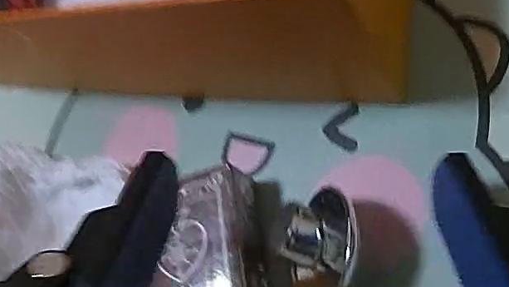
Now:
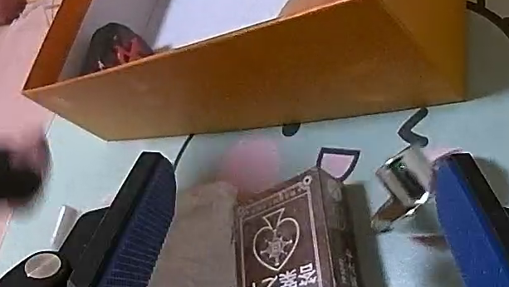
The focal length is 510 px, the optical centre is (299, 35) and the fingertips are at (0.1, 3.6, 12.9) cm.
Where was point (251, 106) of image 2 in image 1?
[152, 73]
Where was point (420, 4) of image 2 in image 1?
out of view
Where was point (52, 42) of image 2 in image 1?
out of view
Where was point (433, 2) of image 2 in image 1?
out of view
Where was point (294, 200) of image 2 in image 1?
[201, 200]
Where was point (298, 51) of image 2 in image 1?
[227, 28]
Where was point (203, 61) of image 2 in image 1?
[109, 21]
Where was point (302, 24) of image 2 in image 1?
[246, 4]
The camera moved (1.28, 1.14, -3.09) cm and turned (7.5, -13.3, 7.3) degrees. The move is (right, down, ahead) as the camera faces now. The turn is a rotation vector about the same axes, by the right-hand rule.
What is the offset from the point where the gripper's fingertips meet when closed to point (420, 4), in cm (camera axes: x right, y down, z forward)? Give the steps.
Match in image 1: out of view, so can't triangulate
Depth by eye ≈ 15.3 cm
Right of the camera = (x - centre x) × depth / focal length = (420 - 299) × 15.3 / 510 = 3.6 cm
Down from the camera = (y - centre y) × depth / focal length = (4 - 35) × 15.3 / 510 = -0.9 cm
From the fingertips = (right, down, depth) - fingertips = (3.6, -0.9, 15.3) - (0.1, 3.6, 12.9) = (3.5, -4.5, 2.4) cm
Would closing now pinch that exact spot? no
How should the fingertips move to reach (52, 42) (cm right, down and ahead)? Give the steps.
Match in image 1: out of view, so can't triangulate
Depth by eye ≈ 29.2 cm
Right of the camera ≈ -15.4 cm
Down from the camera ≈ 0.4 cm
From the fingertips = (right, down, depth) - fingertips = (-15.4, 0.4, 29.2) - (0.1, 3.6, 12.9) = (-15.5, -3.2, 16.3) cm
Would closing now pinch that exact spot? no
